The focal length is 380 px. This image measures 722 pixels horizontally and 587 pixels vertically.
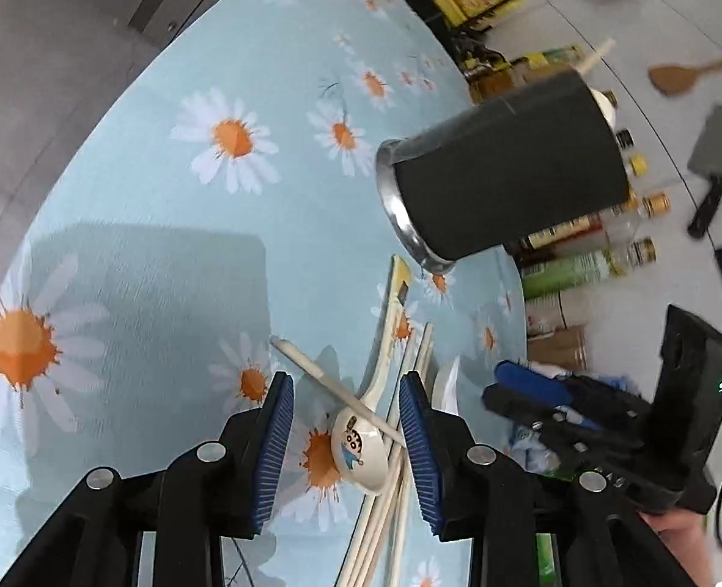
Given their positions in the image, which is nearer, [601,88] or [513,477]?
[513,477]

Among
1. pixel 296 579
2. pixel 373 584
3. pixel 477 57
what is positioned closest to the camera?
pixel 296 579

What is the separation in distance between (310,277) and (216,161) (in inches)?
2.88

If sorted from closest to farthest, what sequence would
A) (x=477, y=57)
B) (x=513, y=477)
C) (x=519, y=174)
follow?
(x=513, y=477) < (x=519, y=174) < (x=477, y=57)

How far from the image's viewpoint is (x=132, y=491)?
6.6 cm

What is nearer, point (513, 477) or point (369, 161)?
point (513, 477)

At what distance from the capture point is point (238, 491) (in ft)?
0.226

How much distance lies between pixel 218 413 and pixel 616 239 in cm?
50.9

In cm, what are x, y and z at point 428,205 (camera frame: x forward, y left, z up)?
(25.6, -4.7, 6.1)

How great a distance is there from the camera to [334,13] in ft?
0.975

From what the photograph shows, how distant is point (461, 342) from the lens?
306 millimetres

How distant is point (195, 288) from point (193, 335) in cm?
1.9

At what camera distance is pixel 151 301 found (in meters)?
0.120

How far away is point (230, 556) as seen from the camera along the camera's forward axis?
0.113m

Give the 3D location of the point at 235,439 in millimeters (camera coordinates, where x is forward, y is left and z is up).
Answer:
(86, 31, -37)

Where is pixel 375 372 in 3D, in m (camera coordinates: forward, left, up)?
(0.204, -0.008, -0.043)

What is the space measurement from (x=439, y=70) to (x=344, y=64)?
32.2cm

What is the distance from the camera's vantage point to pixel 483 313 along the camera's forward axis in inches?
14.29

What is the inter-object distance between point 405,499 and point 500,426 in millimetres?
180

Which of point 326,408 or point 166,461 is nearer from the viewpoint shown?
point 166,461

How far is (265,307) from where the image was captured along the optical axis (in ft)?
0.528

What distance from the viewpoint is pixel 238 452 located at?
8.1 cm

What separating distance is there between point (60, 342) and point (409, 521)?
0.206 m
